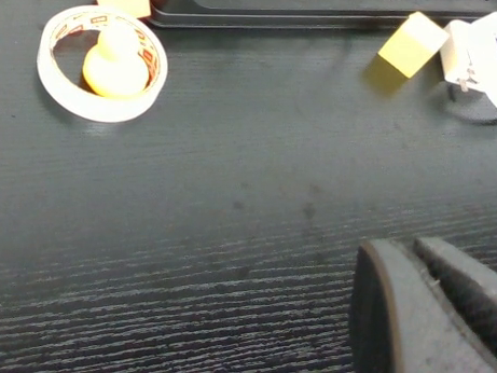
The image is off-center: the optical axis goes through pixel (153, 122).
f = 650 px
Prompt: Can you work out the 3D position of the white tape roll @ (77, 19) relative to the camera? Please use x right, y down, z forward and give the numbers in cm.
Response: (-5.8, -7.9, 49.7)

